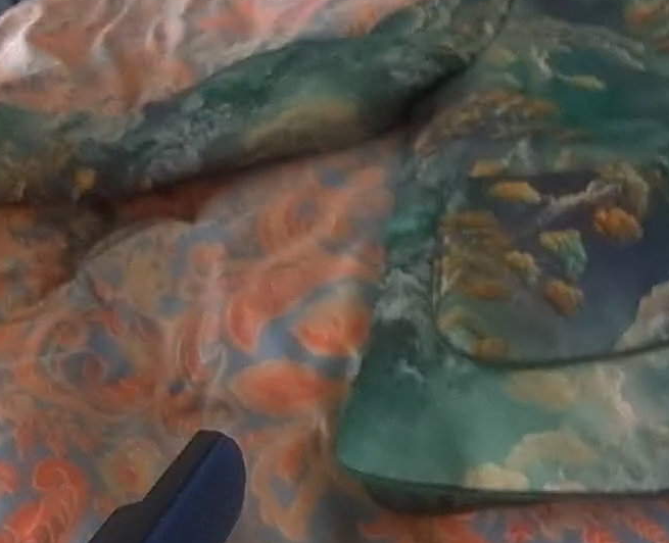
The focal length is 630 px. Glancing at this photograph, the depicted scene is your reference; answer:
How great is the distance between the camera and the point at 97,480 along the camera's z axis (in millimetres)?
271

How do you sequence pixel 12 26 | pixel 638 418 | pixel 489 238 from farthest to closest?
pixel 12 26, pixel 489 238, pixel 638 418

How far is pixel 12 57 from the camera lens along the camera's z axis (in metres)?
0.690

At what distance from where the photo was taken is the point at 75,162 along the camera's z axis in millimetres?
444

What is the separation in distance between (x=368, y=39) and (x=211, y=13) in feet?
0.950

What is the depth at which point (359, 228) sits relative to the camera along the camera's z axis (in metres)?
0.381

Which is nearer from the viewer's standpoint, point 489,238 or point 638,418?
point 638,418

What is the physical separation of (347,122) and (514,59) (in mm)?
140

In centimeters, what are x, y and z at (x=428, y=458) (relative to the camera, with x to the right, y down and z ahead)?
(3.5, 7.4, 23.8)

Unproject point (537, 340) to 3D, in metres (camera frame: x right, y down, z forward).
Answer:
(0.085, 0.030, 0.253)

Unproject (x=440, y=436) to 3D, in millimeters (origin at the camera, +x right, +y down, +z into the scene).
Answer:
(40, 66, 241)

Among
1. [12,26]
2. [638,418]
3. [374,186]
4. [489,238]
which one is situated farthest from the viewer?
[12,26]

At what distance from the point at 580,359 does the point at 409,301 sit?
0.088 meters

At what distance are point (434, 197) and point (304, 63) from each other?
0.213 meters

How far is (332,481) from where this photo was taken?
0.271m

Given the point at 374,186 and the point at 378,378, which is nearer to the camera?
the point at 378,378

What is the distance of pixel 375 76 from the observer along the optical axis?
45.8 cm

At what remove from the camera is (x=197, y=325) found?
0.357 meters

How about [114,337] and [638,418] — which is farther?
[114,337]

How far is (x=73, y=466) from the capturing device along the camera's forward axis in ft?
0.895

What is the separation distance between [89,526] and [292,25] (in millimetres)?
522

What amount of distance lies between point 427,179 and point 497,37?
19.3 centimetres

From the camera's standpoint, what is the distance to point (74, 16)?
2.732 ft
